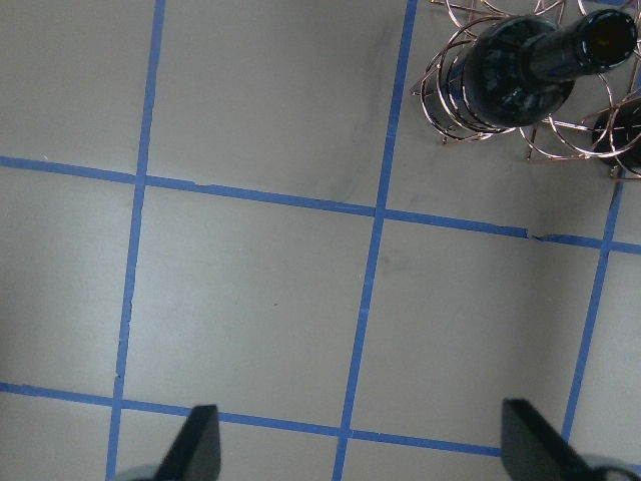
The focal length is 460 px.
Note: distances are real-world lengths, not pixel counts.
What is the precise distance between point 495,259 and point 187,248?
0.317m

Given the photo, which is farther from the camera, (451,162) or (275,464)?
(275,464)

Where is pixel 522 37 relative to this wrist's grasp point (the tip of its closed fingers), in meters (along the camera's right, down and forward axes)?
(0.111, -0.184, 0.127)

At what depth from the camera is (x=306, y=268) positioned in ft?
1.570

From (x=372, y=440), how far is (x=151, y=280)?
0.290m

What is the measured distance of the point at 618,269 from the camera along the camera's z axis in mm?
481

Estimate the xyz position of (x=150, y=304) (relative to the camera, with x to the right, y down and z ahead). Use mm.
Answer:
(-182, 69, 481)

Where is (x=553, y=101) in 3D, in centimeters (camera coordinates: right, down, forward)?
(14.7, -8.8, 29.8)

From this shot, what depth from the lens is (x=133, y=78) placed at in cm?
45.6

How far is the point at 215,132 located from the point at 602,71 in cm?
34.4

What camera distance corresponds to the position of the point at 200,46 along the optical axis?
1.486ft

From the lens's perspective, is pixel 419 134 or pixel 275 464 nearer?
pixel 419 134

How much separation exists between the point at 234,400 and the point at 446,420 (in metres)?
0.228

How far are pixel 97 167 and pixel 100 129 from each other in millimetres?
38

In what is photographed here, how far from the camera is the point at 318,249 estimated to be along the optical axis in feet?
1.563

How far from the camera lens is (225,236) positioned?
1.556 feet

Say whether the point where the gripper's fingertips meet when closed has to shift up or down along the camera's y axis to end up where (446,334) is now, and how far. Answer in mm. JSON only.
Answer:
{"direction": "down", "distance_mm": 42}

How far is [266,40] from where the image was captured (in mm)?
453

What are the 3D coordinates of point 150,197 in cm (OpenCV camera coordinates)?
(-17.8, -4.0, 46.9)

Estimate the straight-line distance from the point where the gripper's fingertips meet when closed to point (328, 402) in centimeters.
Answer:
35.5

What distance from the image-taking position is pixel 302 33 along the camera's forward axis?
45.2 cm

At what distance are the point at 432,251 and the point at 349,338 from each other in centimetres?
12.6

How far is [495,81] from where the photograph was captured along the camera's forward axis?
29.6 cm

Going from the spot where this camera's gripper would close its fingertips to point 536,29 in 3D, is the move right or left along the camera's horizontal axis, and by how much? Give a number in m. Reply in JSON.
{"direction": "right", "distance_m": 0.120}
